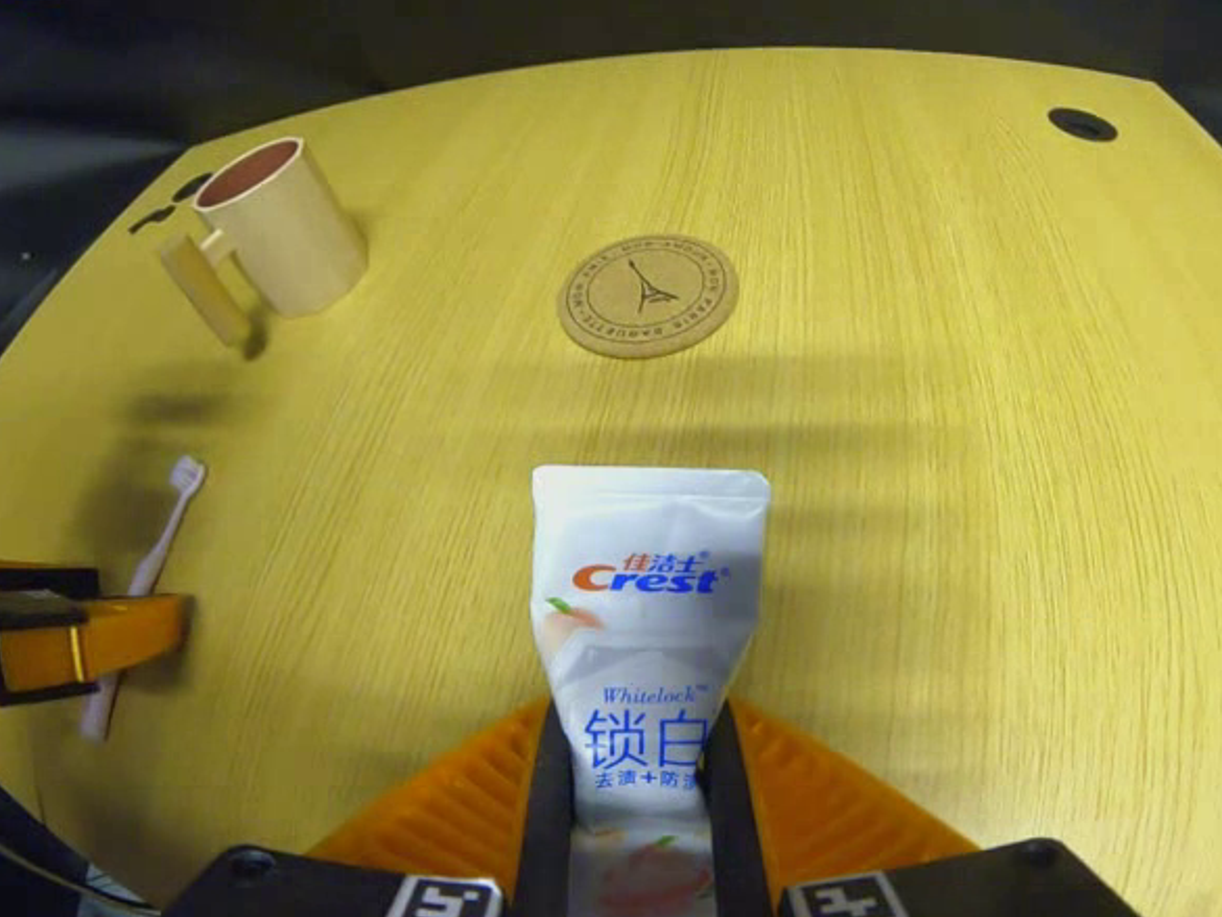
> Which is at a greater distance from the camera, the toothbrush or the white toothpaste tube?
toothbrush
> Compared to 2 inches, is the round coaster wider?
Yes
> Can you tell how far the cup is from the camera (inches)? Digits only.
12.7
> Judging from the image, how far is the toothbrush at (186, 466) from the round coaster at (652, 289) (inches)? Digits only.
11.0
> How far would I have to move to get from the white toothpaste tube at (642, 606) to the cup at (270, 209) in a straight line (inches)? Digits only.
13.1
